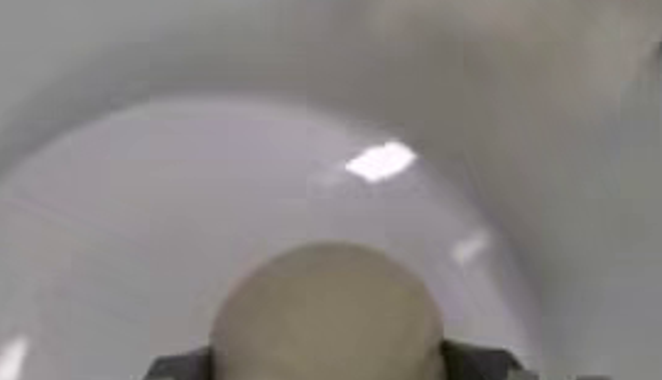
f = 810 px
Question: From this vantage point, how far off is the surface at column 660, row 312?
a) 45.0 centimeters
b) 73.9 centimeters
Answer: a

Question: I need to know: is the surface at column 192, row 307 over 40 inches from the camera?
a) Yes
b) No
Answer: b

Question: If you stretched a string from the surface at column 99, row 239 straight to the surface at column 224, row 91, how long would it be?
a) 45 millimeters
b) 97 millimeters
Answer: b

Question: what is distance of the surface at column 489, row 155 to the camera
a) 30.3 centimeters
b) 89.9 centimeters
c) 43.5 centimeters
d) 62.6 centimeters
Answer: c

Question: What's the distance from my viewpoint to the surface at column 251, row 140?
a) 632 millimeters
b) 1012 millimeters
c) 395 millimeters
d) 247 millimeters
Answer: c

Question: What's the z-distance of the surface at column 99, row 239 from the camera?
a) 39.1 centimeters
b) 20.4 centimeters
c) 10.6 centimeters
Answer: a

